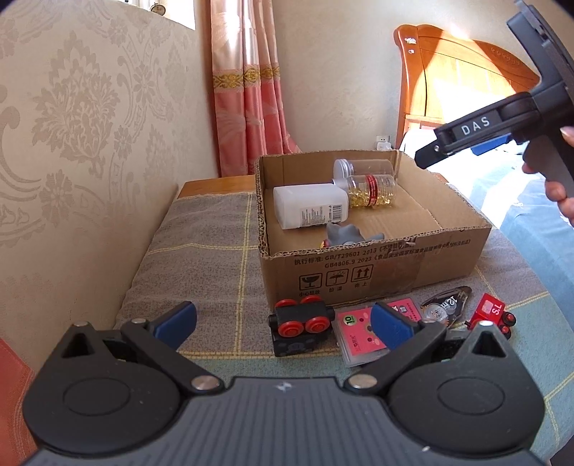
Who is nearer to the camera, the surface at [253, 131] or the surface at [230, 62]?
The surface at [230, 62]
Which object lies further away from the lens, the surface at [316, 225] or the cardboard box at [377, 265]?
The surface at [316, 225]
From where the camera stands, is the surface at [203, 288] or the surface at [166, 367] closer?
The surface at [166, 367]
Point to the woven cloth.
[208, 251]
